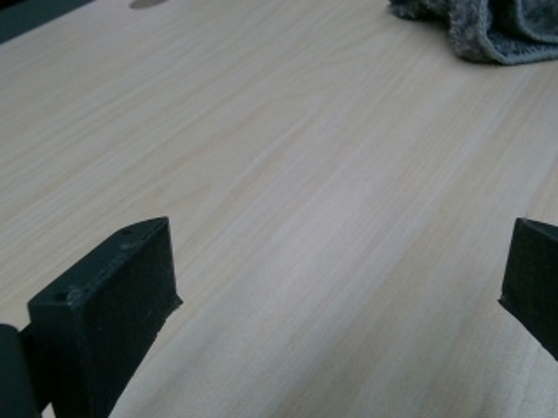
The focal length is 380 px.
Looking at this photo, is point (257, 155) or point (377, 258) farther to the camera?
point (257, 155)

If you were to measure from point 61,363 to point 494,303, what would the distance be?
12.5 centimetres

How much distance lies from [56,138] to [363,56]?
21.0 cm

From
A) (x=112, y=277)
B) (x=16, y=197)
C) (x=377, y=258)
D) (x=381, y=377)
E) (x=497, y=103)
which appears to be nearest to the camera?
(x=112, y=277)

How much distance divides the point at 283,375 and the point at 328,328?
22 millimetres

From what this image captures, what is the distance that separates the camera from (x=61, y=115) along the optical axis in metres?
0.28

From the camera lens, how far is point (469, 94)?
0.20 metres

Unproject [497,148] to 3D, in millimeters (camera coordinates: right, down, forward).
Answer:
(102, -28, 169)

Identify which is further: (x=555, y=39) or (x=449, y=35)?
(x=449, y=35)

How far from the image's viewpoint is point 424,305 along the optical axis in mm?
129

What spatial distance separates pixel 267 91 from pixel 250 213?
10.3 centimetres

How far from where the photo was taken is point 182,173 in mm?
207

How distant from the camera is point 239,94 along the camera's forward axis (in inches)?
9.75

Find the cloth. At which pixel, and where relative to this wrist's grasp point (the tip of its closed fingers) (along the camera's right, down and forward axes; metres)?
(537, 26), offset (0.131, -0.113, 0.094)

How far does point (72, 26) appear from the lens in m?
0.41

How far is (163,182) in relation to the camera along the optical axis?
20.5 cm

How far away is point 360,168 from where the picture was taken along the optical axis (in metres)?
0.18

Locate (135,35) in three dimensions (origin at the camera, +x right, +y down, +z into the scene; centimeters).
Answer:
(-13.0, -15.8, 35.3)
